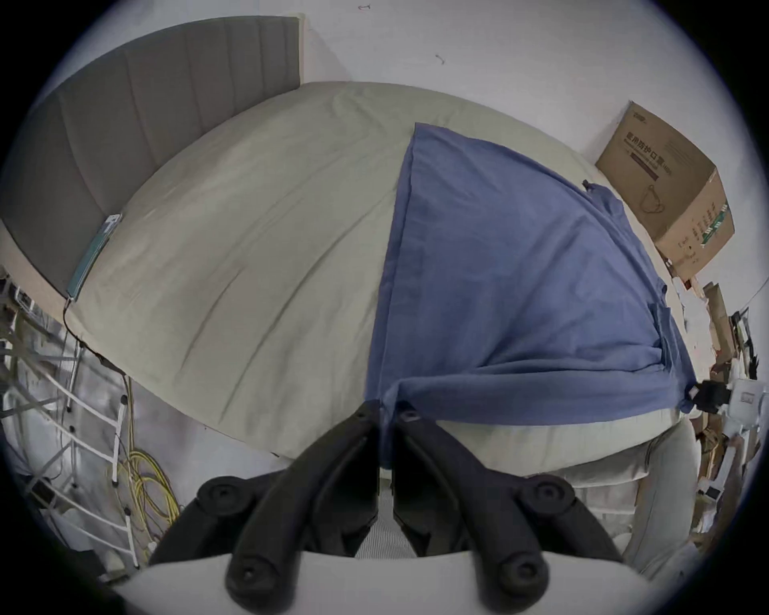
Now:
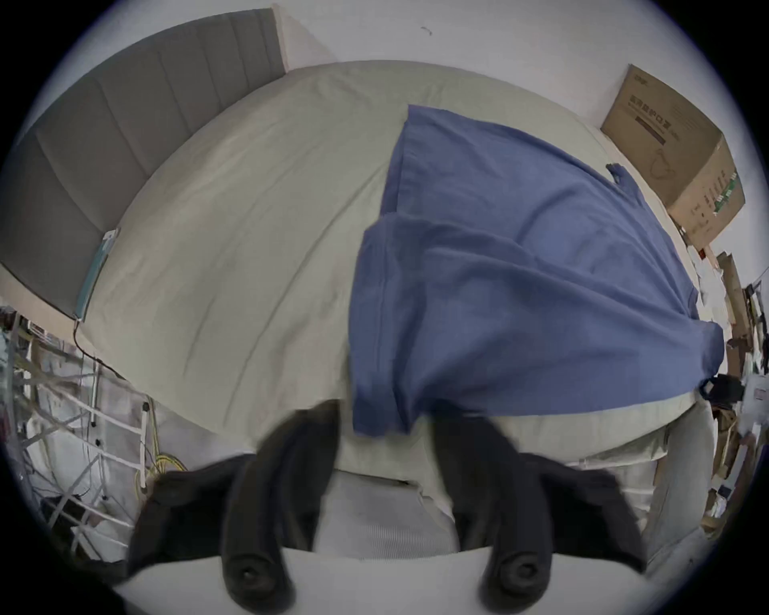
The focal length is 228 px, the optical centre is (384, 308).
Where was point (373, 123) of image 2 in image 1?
[383, 146]
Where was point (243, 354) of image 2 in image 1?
[247, 353]
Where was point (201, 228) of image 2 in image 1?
[210, 226]
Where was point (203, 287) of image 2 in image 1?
[209, 284]
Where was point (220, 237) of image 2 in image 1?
[230, 237]
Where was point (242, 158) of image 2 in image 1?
[255, 163]
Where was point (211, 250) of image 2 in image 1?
[220, 248]
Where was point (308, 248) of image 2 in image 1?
[318, 258]
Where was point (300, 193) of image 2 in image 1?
[312, 205]
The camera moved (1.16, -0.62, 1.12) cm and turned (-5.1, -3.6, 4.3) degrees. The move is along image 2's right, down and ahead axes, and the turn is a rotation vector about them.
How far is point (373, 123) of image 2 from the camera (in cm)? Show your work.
Same point in image 1: (383, 146)
Lens distortion: too large to triangulate
Depth by eye ≈ 24.0 cm
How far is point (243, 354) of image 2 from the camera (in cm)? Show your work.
Same point in image 1: (247, 353)
Lens distortion: too large to triangulate
Depth by eye ≈ 13.0 cm
